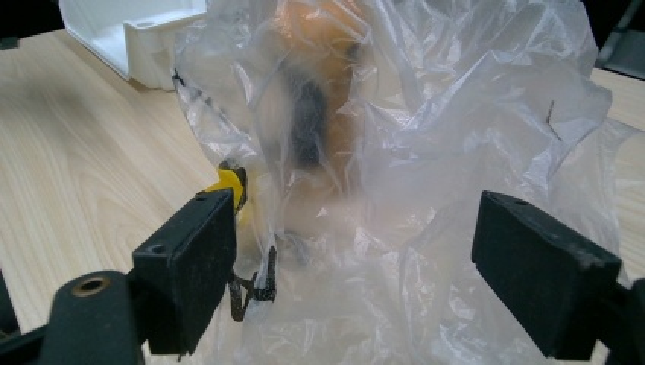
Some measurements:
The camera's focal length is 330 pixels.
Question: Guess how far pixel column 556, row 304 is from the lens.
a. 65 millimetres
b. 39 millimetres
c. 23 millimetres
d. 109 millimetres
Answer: a

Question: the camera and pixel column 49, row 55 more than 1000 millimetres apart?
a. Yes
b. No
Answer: b

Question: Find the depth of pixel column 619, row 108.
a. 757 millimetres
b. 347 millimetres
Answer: b

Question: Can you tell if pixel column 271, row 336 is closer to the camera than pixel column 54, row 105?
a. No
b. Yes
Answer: b

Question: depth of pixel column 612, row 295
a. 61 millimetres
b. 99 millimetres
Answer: a

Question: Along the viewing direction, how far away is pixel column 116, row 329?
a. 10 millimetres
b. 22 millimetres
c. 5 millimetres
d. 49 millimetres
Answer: d

